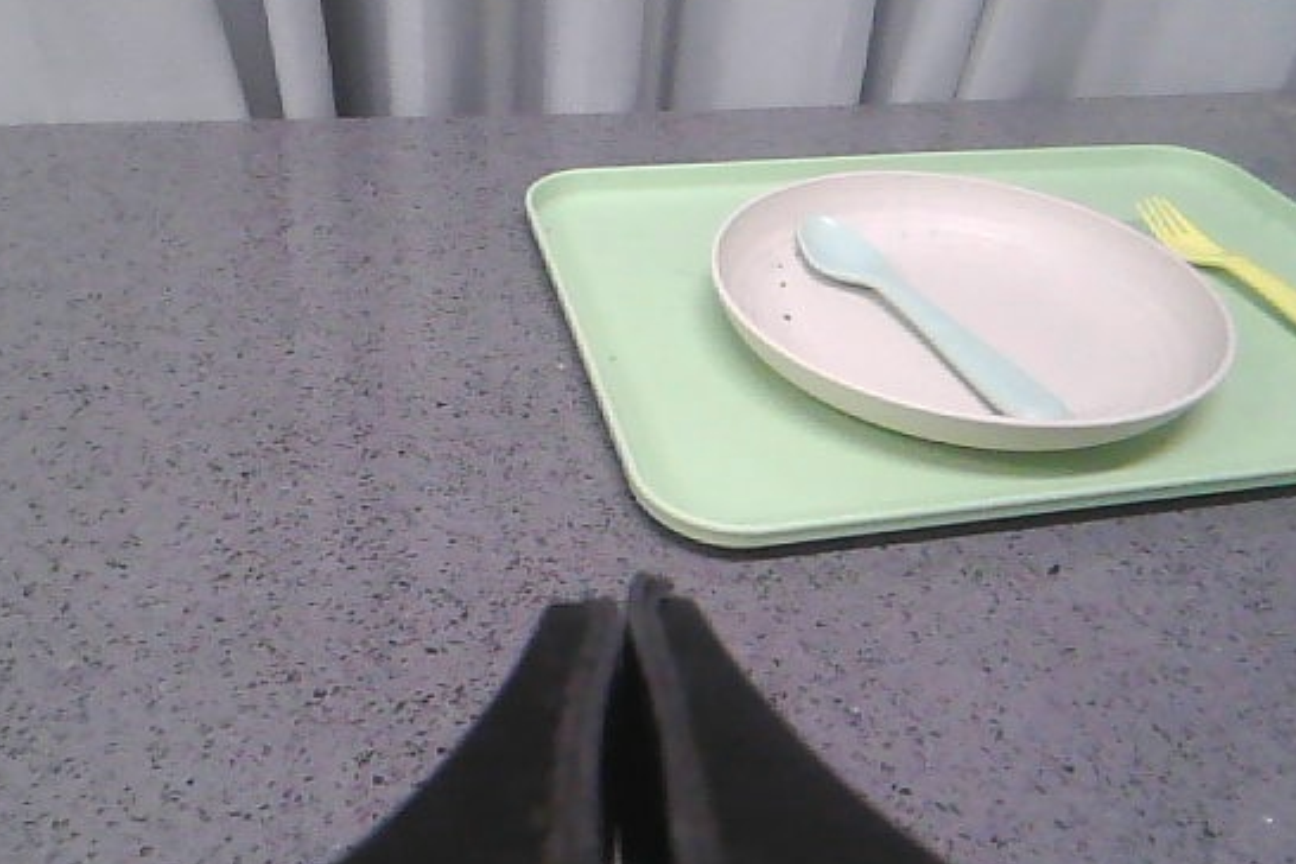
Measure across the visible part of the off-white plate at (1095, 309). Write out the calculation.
Real size: about 19.2 cm
Edge pixels: (713, 272), (1234, 352)
Apparent size = sqrt((1234 - 713)^2 + (352 - 272)^2) = 527 px
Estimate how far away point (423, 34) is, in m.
0.615
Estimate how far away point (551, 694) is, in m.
0.097
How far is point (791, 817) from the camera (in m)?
0.076
